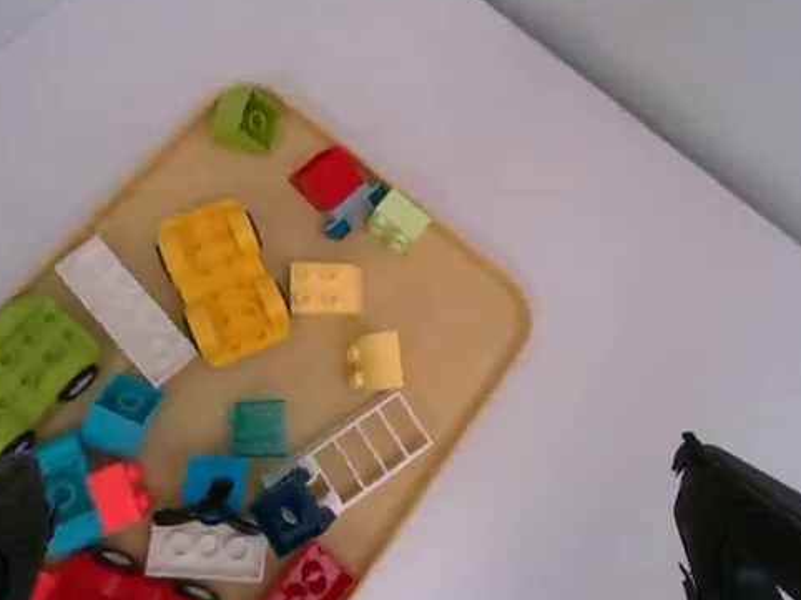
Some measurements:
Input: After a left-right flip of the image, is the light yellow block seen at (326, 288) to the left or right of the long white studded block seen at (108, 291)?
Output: left
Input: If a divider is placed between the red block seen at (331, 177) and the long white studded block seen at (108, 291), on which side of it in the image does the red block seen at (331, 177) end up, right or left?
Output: right
